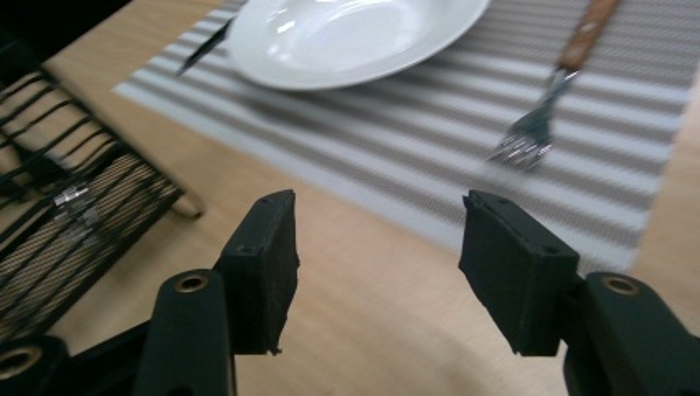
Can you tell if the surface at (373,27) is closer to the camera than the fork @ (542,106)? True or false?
false
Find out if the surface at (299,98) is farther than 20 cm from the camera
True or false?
true
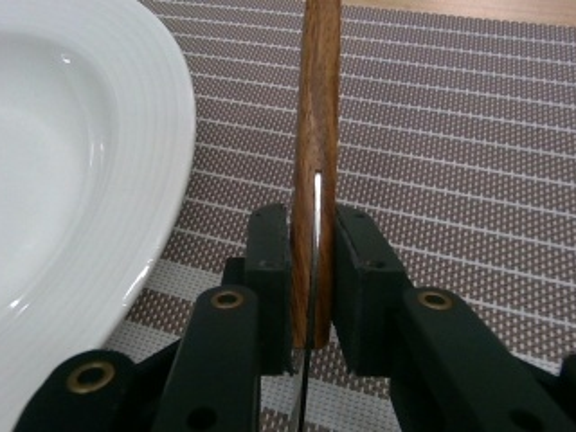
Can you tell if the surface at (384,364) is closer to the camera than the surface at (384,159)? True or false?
true
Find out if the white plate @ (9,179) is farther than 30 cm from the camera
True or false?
false
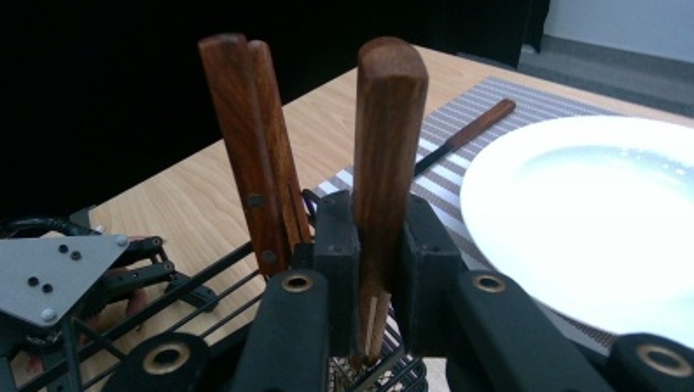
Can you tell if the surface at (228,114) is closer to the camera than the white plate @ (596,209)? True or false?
true
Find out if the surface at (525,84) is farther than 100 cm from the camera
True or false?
false
